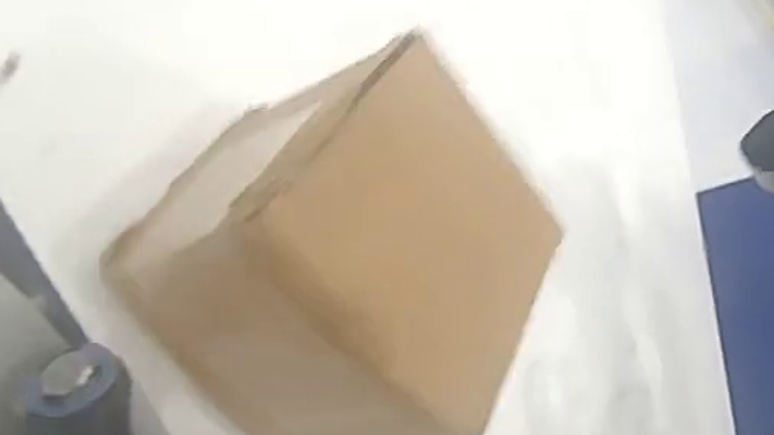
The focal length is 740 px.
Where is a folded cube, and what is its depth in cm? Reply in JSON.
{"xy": [348, 260], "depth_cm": 16.0}
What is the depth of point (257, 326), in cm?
16.4
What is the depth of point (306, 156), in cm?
16.2
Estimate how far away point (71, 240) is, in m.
0.19
